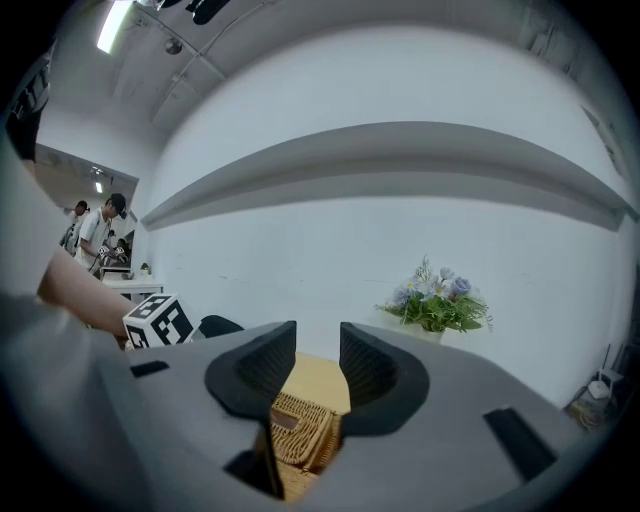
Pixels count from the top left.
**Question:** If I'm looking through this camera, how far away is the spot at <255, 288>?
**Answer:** 60.4 centimeters

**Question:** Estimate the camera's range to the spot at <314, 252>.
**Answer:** 52.9 centimeters

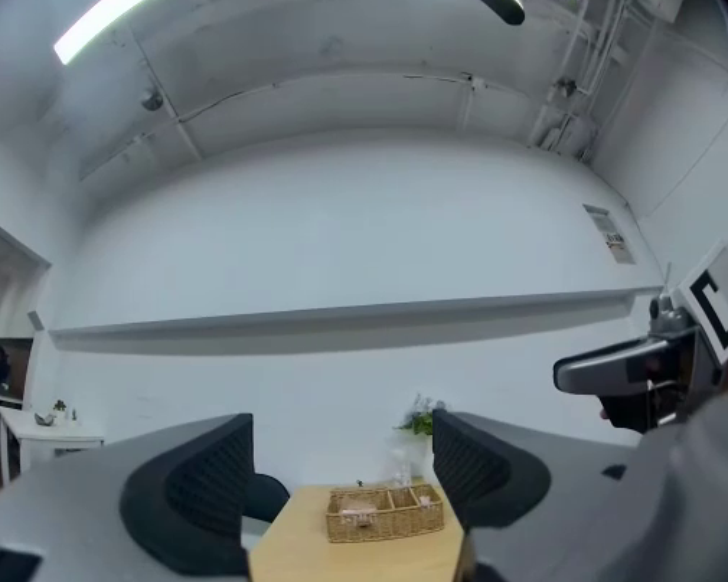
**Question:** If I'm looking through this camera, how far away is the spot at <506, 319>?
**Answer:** 104.3 centimeters

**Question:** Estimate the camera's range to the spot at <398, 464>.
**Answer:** 65.4 centimeters

